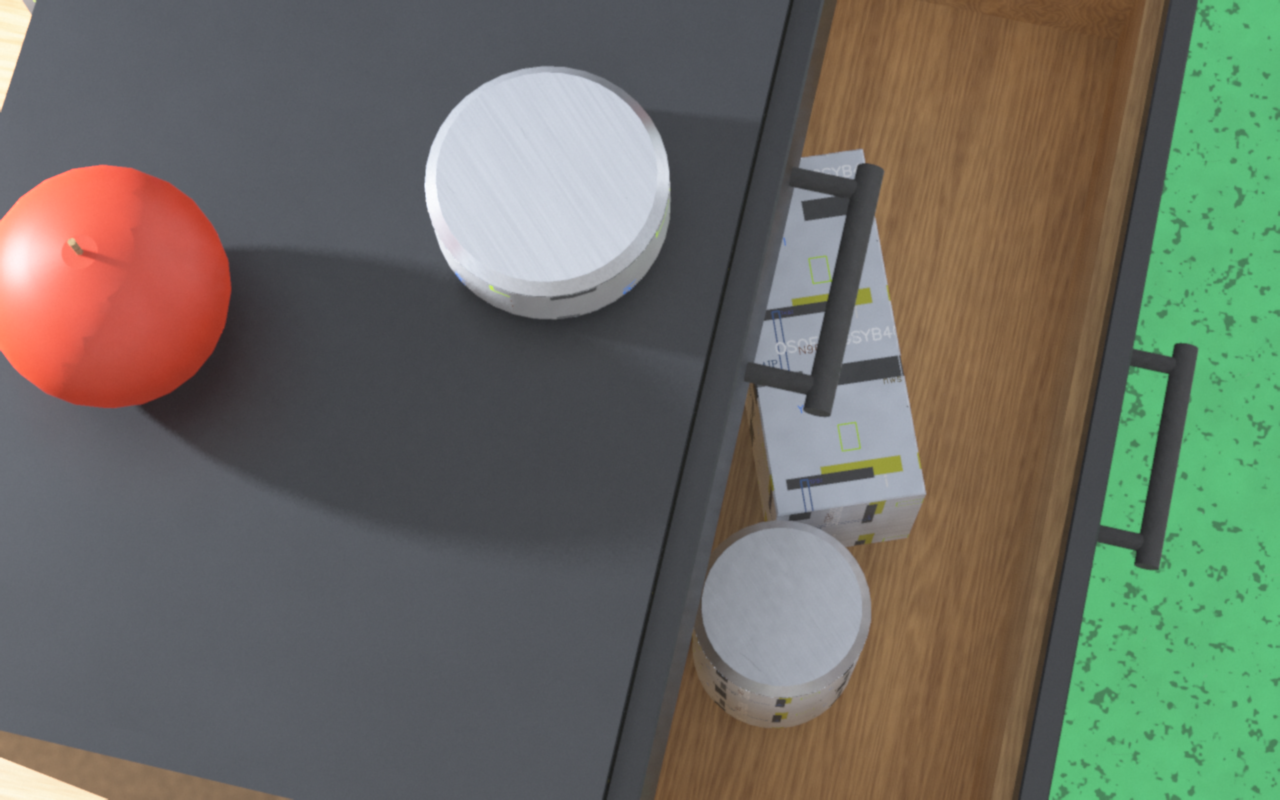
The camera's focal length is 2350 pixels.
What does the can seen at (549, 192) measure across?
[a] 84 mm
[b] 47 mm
[a] 84 mm
